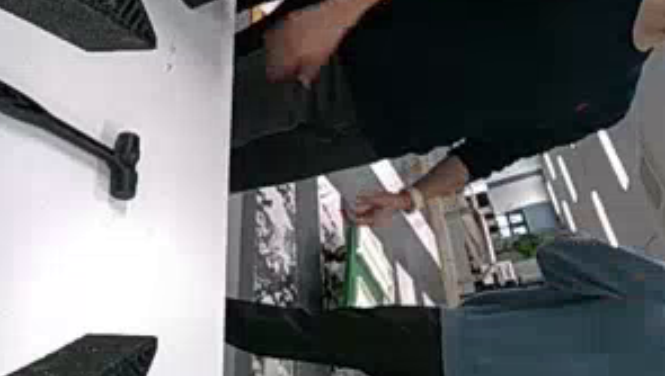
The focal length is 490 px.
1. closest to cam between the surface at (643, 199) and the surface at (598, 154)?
the surface at (643, 199)
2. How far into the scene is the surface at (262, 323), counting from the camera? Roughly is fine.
5 ft
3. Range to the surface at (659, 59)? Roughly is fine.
15 ft
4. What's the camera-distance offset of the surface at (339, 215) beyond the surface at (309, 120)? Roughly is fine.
8 ft
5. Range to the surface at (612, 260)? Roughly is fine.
4 ft
